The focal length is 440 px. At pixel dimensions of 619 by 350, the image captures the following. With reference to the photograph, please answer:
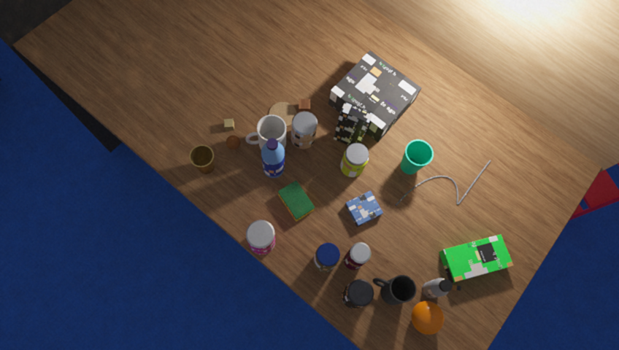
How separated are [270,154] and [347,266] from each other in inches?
14.58

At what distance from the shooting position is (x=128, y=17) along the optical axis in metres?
1.46

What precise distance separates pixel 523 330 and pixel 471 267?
1.10 metres

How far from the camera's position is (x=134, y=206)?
2.13 meters

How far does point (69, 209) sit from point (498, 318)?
6.252 ft

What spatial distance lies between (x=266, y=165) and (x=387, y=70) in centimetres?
48.3

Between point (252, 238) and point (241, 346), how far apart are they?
1.02 m

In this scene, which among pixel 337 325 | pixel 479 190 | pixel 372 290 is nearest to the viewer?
pixel 372 290

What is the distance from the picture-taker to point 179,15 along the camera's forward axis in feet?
4.83

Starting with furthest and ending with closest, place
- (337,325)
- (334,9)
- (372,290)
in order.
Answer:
1. (334,9)
2. (337,325)
3. (372,290)

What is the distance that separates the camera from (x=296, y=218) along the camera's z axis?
4.033 ft

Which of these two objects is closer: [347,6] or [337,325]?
[337,325]

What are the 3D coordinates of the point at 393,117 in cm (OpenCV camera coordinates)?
(24.8, -16.8, 129.1)

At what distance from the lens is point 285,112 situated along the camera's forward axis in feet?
4.49

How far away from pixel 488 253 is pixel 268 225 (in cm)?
61.4

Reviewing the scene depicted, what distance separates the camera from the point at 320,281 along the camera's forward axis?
3.945 feet

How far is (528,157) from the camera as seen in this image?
136.8 centimetres

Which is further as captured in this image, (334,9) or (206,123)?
(334,9)

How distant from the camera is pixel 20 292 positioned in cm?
196.5

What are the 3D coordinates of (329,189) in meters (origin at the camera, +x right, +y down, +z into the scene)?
(0.059, 0.044, 1.294)

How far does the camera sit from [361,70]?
134.0 centimetres

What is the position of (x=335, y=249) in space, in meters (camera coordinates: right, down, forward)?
(0.066, 0.189, 1.119)
